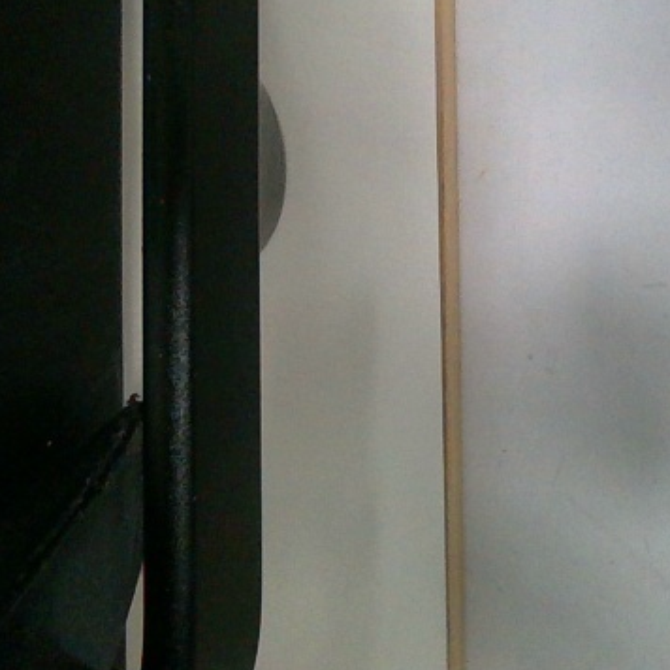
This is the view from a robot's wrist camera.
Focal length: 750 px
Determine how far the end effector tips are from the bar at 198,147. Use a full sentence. The bar at 198,147 is located 4.5 centimetres from the end effector's fingertips.
